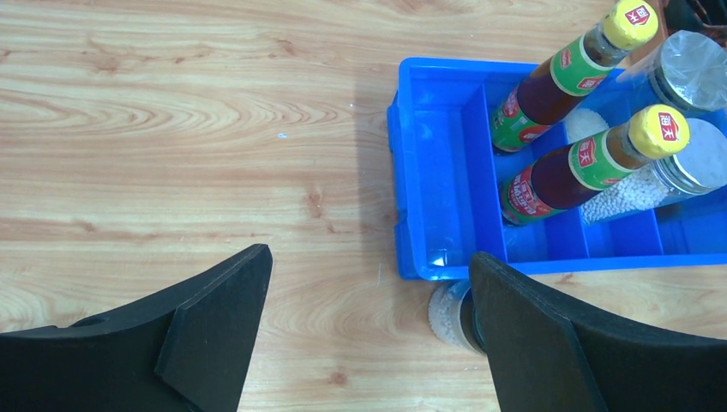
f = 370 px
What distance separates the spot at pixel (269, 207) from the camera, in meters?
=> 0.369 m.
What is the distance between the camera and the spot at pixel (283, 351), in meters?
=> 0.342 m.
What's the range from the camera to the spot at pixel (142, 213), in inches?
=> 13.8 in.
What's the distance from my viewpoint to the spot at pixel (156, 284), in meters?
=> 0.338 m.
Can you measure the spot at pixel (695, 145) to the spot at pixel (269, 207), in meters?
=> 0.358 m.
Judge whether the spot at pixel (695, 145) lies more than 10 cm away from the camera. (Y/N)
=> Y.
